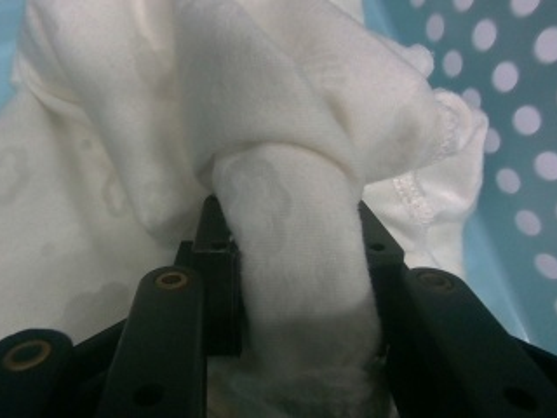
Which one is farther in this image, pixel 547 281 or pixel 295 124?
pixel 547 281

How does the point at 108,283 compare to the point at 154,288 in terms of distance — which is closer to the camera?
the point at 154,288

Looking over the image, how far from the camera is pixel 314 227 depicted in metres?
0.077

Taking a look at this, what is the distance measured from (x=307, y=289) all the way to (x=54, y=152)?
96mm

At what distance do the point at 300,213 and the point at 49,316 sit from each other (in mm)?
85

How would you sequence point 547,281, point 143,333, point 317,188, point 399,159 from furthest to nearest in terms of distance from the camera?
point 547,281, point 399,159, point 317,188, point 143,333

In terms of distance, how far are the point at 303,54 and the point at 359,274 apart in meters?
0.054

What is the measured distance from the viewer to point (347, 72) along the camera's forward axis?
0.303 feet

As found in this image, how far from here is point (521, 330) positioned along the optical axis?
0.472 ft

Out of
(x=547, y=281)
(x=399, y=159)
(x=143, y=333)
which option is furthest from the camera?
(x=547, y=281)

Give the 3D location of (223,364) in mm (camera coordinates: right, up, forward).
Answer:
(-12, -34, 81)

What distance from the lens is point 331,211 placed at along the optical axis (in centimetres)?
7.8

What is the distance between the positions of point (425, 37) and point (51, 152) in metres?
0.140

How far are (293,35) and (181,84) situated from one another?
3.0cm

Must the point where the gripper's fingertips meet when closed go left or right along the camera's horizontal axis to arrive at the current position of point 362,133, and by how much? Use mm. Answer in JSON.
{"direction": "right", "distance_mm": 21}

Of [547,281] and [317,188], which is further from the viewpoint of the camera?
[547,281]

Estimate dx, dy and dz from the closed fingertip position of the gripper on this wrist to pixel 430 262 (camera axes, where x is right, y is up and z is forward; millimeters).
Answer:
(49, -9, 11)

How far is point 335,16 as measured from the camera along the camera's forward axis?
0.317 ft

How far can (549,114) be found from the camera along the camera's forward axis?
114 millimetres

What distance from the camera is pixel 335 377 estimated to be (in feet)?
0.235

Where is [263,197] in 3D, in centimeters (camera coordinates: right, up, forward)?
(-0.3, 0.2, 8.0)

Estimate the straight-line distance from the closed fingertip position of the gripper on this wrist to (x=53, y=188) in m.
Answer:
0.074

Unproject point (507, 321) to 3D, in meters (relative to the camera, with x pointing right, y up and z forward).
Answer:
(0.083, -0.041, 0.145)

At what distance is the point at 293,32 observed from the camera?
0.310 ft

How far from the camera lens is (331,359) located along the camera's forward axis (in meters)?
0.072

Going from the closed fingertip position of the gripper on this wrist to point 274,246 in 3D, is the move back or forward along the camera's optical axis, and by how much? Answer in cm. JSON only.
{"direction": "back", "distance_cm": 3.7}

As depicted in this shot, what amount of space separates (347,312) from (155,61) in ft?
0.249
